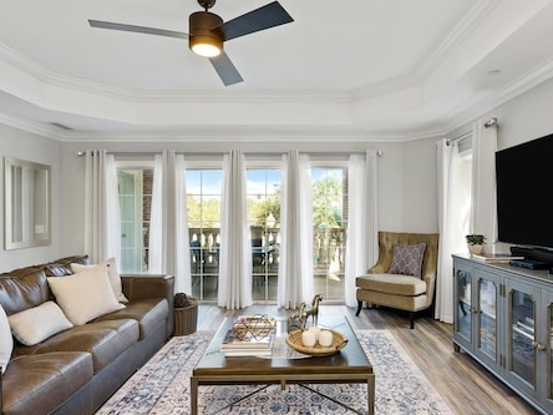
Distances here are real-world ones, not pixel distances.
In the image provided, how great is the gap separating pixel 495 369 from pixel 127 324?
114 inches

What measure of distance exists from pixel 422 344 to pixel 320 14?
10.5ft

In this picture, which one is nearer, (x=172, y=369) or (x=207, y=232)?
(x=172, y=369)

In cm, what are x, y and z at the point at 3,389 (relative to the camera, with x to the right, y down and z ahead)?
(-135, 91, 191)

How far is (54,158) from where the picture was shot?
5.36 m

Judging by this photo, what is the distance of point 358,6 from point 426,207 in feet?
10.1

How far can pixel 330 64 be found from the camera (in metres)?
3.74

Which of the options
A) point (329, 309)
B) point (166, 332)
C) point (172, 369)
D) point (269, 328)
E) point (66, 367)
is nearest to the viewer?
point (66, 367)

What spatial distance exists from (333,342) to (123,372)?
65.6 inches

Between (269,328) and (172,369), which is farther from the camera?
(172,369)

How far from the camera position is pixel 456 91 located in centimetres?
348

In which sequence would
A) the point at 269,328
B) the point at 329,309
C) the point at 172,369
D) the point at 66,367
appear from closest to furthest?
the point at 66,367, the point at 269,328, the point at 172,369, the point at 329,309

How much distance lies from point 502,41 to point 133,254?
5.08 m

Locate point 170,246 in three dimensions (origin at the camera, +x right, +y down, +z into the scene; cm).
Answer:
(-146, 55, 524)

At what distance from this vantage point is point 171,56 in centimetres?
365

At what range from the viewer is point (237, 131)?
5.11m

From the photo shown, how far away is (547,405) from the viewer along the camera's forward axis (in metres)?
2.17

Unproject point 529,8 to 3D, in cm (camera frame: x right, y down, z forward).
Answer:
(154, -120, 219)

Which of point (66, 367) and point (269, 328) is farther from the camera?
point (269, 328)

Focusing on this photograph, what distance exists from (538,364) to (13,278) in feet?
12.6

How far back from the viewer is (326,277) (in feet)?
17.9

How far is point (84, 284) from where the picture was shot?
329cm

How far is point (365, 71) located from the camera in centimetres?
390
